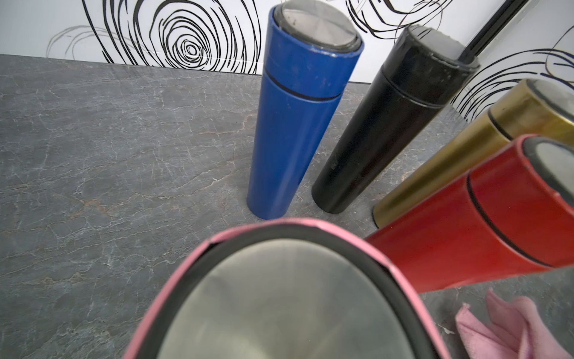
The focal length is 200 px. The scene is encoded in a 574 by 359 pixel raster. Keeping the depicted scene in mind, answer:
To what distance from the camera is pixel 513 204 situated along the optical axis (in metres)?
0.101

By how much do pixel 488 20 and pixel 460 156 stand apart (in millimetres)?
625

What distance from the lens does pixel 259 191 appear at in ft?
0.793

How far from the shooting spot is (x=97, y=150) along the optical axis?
0.287m

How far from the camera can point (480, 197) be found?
0.376 ft

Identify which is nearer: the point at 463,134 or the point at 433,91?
the point at 433,91

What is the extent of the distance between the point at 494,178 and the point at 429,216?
45 millimetres

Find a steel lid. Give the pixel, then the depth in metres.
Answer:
(288, 298), 0.082 metres

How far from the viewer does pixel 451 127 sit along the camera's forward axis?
54.2 centimetres

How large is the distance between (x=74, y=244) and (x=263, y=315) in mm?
270

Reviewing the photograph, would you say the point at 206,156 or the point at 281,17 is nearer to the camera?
the point at 281,17

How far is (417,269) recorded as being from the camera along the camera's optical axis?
0.520ft

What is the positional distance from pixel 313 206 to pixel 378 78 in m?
0.189

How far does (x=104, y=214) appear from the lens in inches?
9.68

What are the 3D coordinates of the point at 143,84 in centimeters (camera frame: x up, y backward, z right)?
(17.0, -37.4, -26.4)

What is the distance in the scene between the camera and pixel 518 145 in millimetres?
106

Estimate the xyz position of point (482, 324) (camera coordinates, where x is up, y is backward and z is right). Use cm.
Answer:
(-17.9, -26.9, 26.5)

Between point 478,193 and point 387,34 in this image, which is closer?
point 478,193
